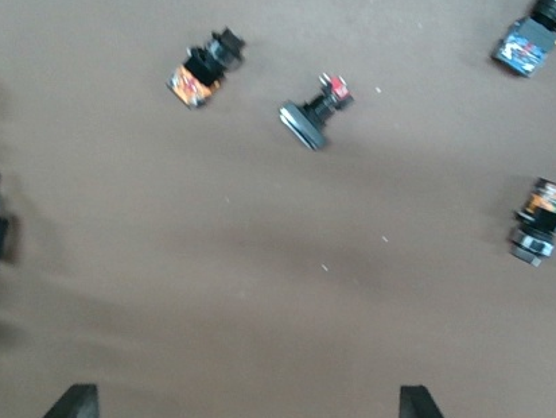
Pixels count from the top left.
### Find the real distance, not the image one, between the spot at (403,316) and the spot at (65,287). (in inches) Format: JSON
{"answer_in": 14.5}

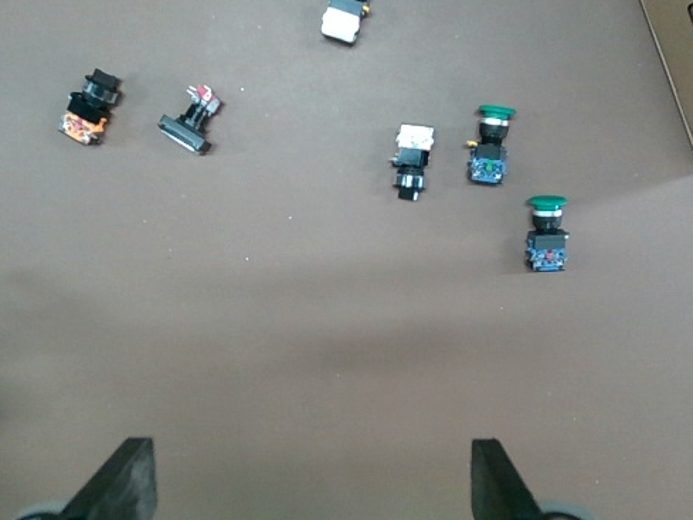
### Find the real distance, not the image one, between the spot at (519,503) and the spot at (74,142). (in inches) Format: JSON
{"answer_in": 23.8}

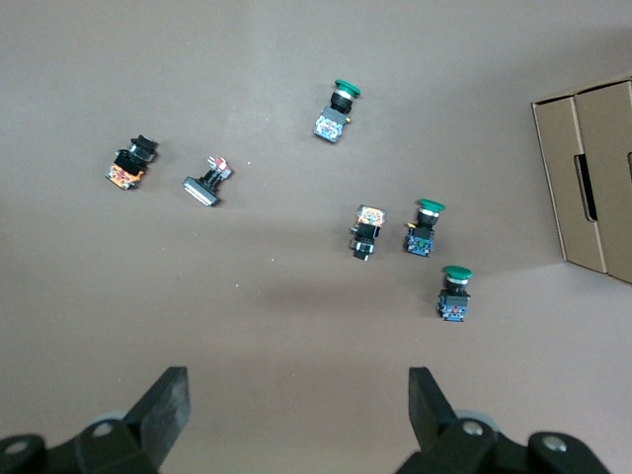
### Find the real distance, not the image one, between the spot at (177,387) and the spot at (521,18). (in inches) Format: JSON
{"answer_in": 23.8}

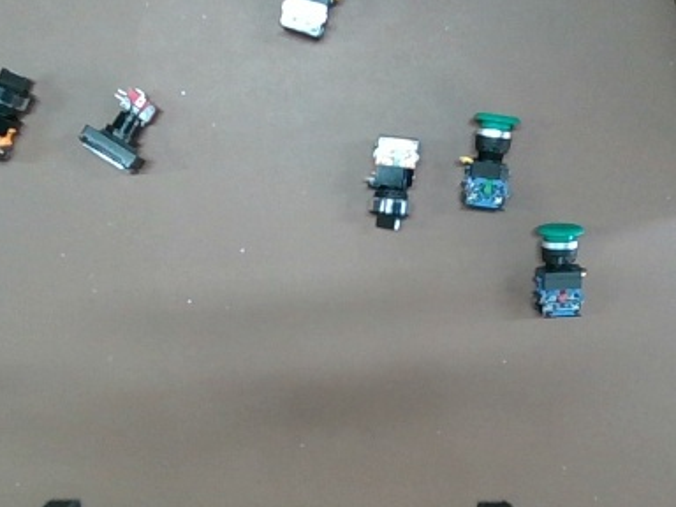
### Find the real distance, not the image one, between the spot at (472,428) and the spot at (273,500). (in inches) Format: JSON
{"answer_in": 7.8}

